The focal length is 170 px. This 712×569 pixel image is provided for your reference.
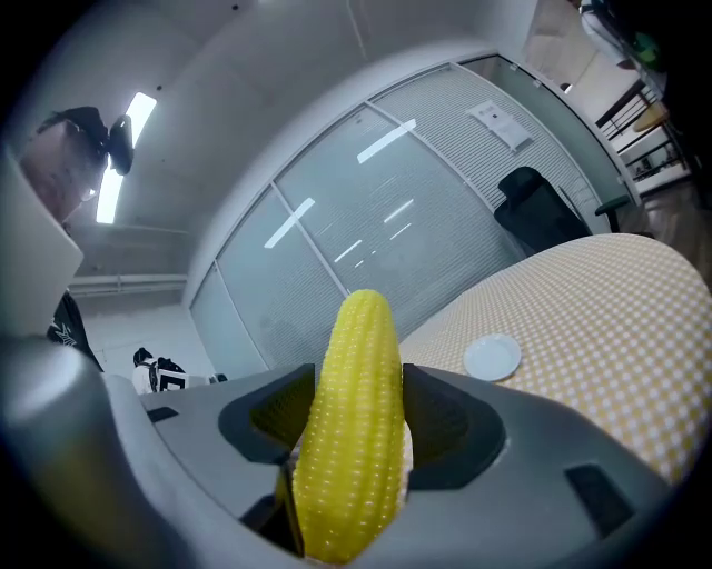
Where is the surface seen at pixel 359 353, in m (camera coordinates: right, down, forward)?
(0.002, 0.037, 0.086)

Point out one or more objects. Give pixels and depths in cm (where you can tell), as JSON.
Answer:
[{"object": "plate", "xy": [491, 359], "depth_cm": 28.4}, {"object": "corn cob", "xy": [355, 446]}]

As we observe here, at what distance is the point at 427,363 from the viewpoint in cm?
47.9

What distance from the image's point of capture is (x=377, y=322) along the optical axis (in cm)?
10.0

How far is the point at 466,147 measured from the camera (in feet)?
2.750

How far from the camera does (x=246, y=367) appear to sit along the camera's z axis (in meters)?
1.486

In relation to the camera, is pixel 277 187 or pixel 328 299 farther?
pixel 277 187

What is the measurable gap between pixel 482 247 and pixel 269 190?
1.712 meters

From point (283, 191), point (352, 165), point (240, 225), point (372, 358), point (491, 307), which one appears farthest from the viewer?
point (240, 225)

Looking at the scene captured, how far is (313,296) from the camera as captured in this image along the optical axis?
1.207 meters

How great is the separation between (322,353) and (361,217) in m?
1.026

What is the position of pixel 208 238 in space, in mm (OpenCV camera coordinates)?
(-1777, -548, 1603)

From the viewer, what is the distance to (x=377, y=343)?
92mm

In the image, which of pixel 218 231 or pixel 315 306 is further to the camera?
pixel 218 231

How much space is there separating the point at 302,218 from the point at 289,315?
0.762 metres

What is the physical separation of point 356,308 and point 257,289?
1.541 m

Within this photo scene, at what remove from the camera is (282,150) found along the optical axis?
1.261 m

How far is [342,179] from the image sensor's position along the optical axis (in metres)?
1.108
